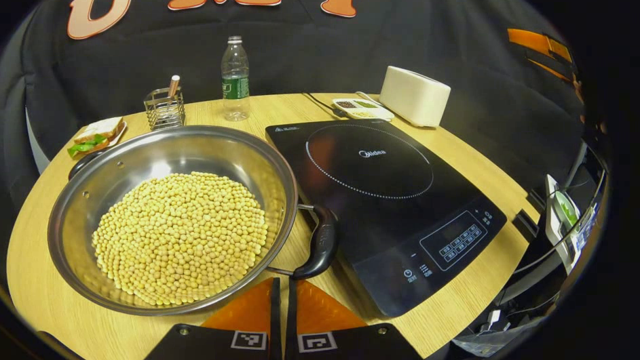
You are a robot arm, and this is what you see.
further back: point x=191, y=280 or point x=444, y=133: point x=444, y=133
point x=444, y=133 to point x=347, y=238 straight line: 56.7 cm
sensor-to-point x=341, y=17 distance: 59.7 cm
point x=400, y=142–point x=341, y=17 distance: 65.1 cm
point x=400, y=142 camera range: 36.7 cm
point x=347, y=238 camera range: 19.6 cm
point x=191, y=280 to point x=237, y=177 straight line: 15.6 cm
